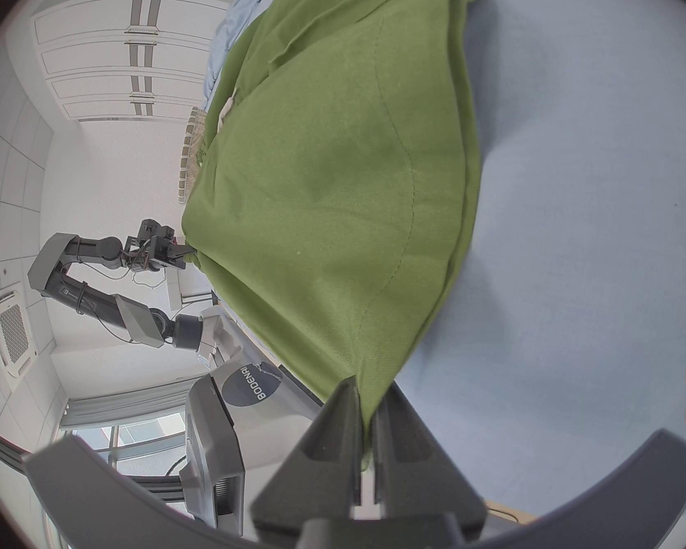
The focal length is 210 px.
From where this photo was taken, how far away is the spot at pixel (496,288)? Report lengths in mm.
65 millimeters.
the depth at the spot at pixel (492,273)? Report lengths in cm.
6.6 centimeters.
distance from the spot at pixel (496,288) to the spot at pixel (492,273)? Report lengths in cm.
0.6 centimeters.
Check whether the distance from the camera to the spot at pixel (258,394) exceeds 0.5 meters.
No.
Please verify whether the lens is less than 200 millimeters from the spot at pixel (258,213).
Yes.
